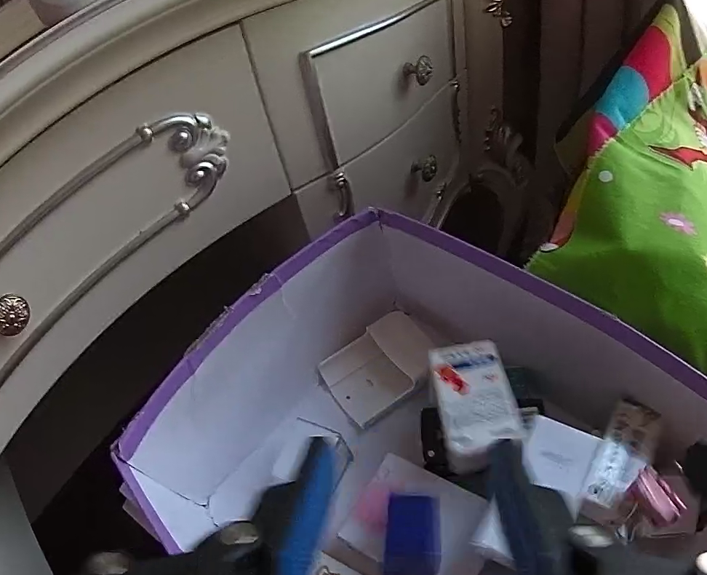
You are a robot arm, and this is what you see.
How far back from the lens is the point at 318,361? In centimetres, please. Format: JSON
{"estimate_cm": 34.3}

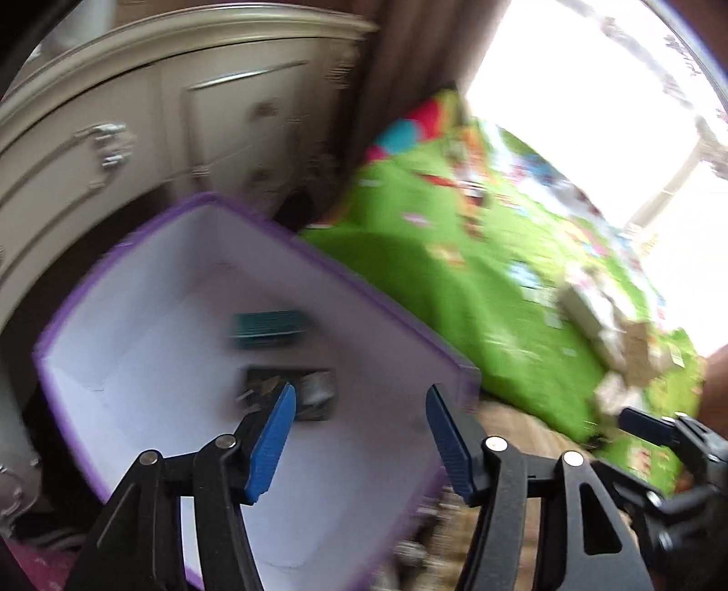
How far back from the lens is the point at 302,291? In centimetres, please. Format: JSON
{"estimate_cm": 26.6}

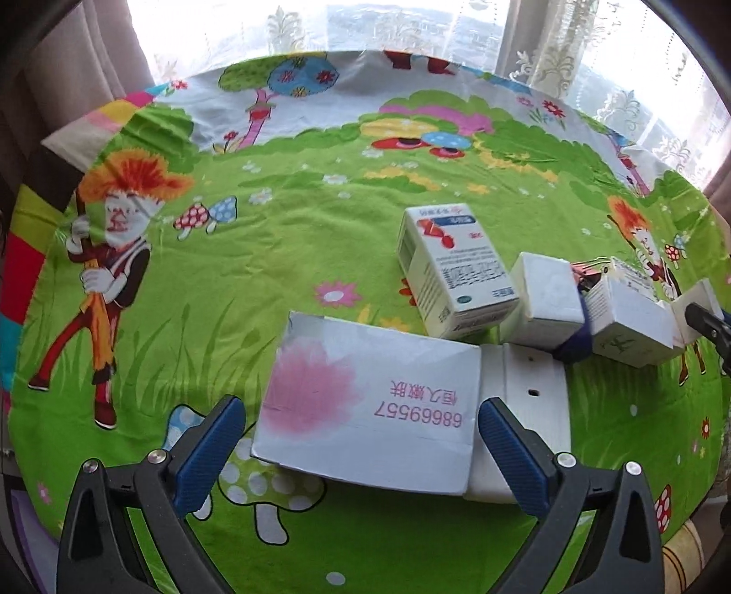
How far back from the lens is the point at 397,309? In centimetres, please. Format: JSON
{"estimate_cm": 16.2}

